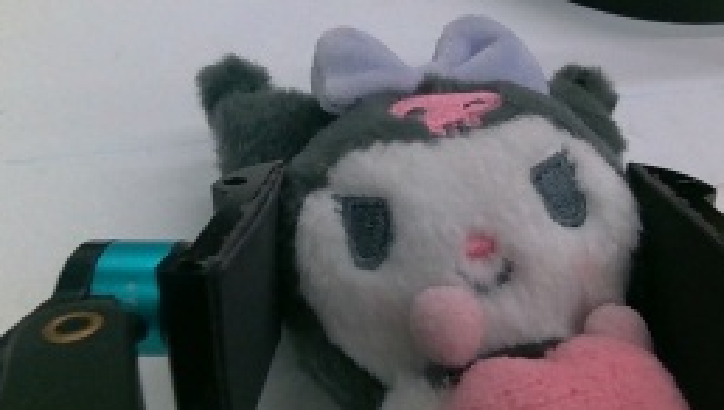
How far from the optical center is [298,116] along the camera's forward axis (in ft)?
0.349

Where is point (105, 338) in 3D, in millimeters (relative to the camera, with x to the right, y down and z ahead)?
(-26, 14, 64)

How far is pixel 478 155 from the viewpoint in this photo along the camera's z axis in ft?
0.248

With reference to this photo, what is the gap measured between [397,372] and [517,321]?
0.050 feet

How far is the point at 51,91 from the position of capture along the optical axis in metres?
0.171

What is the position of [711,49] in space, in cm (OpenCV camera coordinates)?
(11.6, -5.1, 19.3)

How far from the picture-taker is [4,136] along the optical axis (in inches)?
6.28

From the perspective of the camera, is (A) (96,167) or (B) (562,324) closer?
(B) (562,324)

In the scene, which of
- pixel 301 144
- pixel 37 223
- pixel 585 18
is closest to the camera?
pixel 301 144

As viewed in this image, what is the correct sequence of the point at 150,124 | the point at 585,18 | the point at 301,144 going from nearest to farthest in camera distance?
1. the point at 301,144
2. the point at 150,124
3. the point at 585,18

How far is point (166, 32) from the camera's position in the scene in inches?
7.42

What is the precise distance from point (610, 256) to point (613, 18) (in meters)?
0.156

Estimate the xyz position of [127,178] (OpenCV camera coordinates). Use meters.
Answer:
(-0.057, -0.007, 0.151)

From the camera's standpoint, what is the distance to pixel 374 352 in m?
0.073

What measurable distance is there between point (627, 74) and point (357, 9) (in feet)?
0.290

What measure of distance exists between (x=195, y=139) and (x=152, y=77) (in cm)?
2.9

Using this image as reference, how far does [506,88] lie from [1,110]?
14.0 centimetres

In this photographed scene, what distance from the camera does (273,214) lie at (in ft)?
0.281

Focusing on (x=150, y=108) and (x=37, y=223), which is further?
(x=150, y=108)

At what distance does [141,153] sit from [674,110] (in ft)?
0.488

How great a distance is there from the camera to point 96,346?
0.206 feet

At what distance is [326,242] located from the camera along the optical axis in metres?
0.076

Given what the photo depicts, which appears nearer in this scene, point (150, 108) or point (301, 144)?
point (301, 144)
